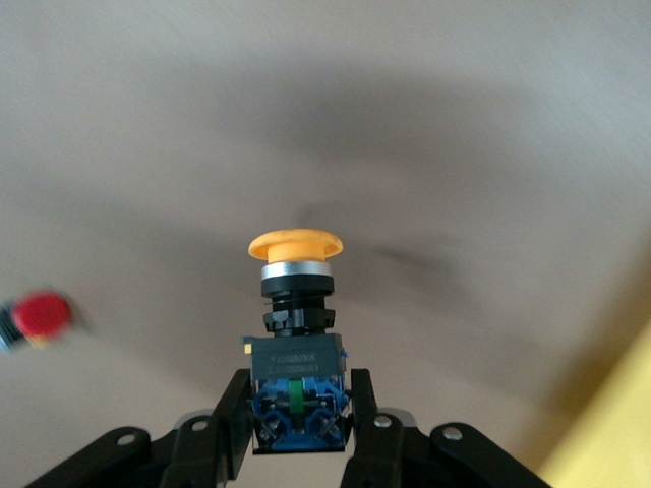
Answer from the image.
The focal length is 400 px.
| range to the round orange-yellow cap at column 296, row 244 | 14.9 centimetres |
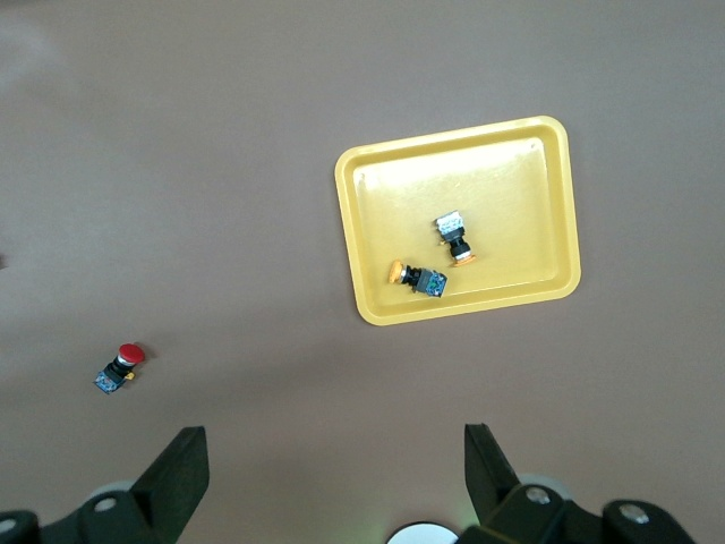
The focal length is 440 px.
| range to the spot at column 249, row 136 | 65.1 centimetres |
